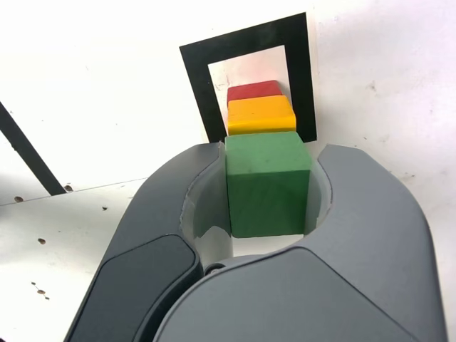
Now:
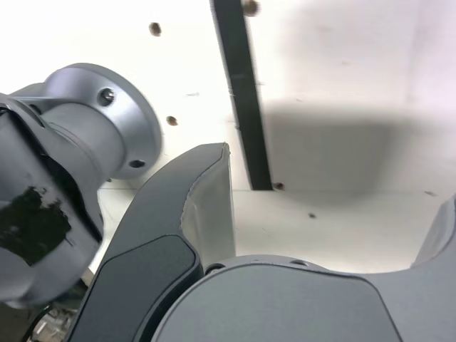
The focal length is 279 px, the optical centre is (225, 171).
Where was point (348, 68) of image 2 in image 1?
[60, 93]
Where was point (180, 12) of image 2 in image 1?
out of view
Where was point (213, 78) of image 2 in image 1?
out of view
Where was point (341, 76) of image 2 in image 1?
[59, 99]
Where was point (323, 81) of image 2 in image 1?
[50, 104]
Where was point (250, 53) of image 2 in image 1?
out of view
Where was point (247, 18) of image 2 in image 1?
out of view
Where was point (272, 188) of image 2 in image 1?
[64, 190]
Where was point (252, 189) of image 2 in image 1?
[51, 194]
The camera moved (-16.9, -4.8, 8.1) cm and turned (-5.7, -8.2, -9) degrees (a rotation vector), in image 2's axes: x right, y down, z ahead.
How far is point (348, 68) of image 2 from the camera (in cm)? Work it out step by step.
Match in image 1: (60, 93)
Lens distortion: small
Corrected for the turn = (60, 93) rotated by (5.7, 8.2, 9) degrees = (121, 47)
Shift in x = 121 - 348 = -227 px
Pixels from centre = 121 - 225 = -104 px
Depth = (focal length * move right - pixels from centre * move ahead) / shift = (279 * (-16.9) - (-104) * 8.1) / (-227) = (-4715.1 - (-842.4)) / (-227) = -3872.7 / (-227) = 17.1 cm
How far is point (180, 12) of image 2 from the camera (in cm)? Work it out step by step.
Match in image 1: out of view, so can't triangulate
Depth ≈ 17.1 cm
